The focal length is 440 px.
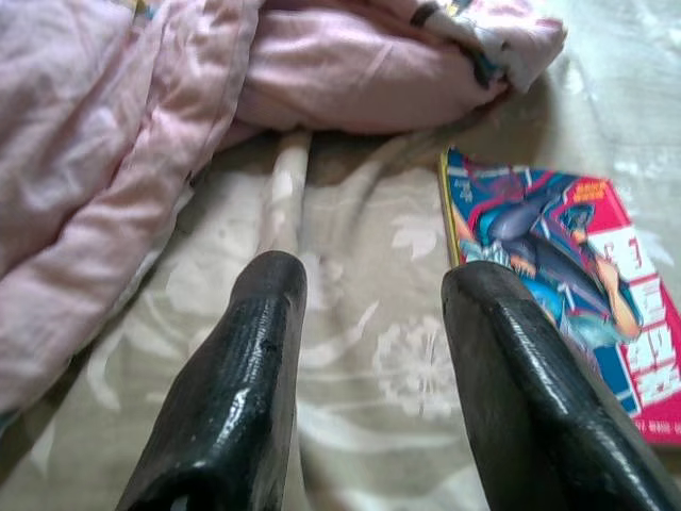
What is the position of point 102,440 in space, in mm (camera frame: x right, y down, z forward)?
(-111, 84, 195)

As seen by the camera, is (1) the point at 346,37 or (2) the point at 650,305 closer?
(2) the point at 650,305

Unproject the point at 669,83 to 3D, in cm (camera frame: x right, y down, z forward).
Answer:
(38.4, -20.5, 49.6)

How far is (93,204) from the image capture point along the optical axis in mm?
230

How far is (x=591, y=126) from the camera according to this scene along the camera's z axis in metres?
0.41

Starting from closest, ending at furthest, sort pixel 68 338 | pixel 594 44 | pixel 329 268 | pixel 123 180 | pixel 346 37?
pixel 68 338 → pixel 123 180 → pixel 329 268 → pixel 346 37 → pixel 594 44

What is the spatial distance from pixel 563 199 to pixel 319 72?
207 mm

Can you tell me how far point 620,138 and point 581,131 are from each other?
0.05 m

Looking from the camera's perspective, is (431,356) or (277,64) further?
(277,64)

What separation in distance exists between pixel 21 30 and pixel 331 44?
18.3cm

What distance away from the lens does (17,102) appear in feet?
0.68

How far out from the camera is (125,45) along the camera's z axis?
0.873 ft

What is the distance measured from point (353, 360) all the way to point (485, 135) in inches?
9.39

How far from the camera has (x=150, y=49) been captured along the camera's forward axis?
27.1 cm

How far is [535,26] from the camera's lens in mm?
344

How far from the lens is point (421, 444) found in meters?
0.22

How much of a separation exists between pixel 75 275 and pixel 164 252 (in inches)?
1.97

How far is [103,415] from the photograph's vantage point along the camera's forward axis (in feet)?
0.66

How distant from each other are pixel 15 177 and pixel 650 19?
0.77 m

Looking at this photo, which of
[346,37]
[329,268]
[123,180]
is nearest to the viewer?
[123,180]

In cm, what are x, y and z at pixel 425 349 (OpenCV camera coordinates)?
(4.7, 5.3, 24.4)

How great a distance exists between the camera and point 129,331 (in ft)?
0.73

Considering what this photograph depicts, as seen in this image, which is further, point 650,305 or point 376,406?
point 650,305
